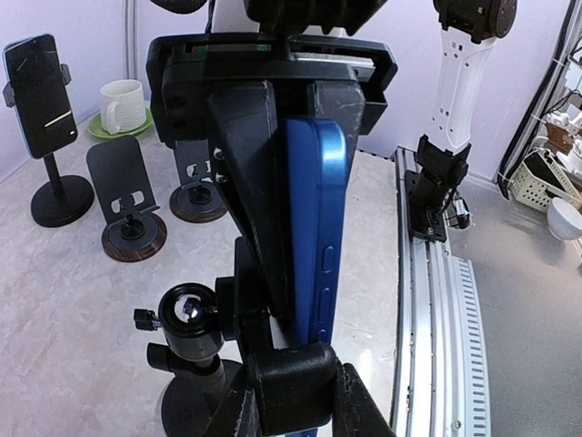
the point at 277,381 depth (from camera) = 2.9 in.
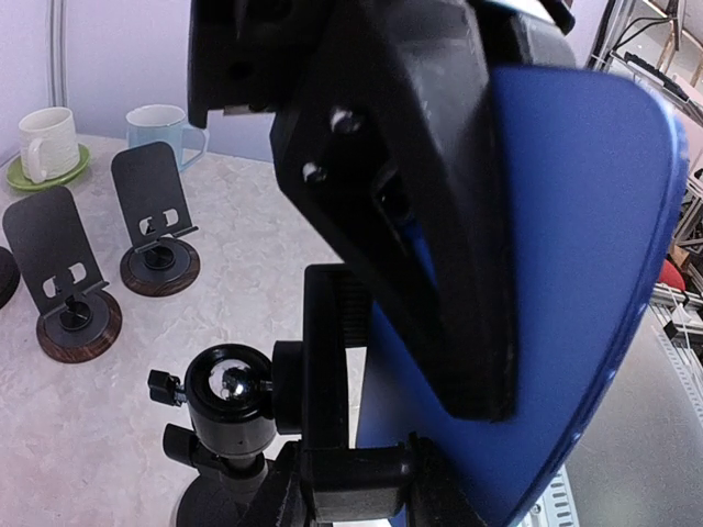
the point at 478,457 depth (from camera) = 2.9 in.
